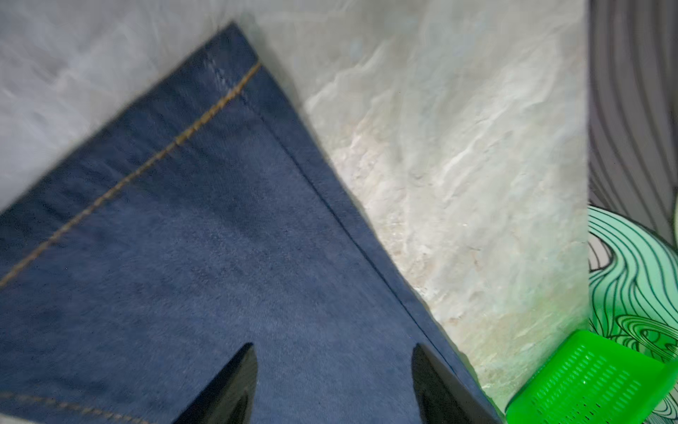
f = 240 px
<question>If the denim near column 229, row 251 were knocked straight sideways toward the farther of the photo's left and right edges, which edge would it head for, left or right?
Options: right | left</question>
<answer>right</answer>
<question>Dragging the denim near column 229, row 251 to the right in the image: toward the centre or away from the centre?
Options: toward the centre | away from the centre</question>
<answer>toward the centre</answer>
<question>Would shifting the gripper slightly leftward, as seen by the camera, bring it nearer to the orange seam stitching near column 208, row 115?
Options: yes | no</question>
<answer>yes</answer>
